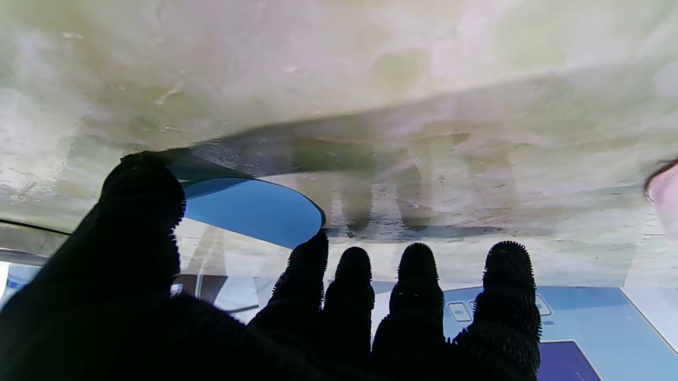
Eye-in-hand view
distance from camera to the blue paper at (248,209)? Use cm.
The depth is 12.6cm.

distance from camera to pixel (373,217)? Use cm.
The depth is 14.1cm.

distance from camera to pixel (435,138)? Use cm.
The depth is 7.9cm.

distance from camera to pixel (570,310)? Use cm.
The depth is 40.5cm.

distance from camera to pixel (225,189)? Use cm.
The depth is 11.3cm.

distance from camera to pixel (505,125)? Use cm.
The depth is 7.2cm.

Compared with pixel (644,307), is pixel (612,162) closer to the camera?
Yes

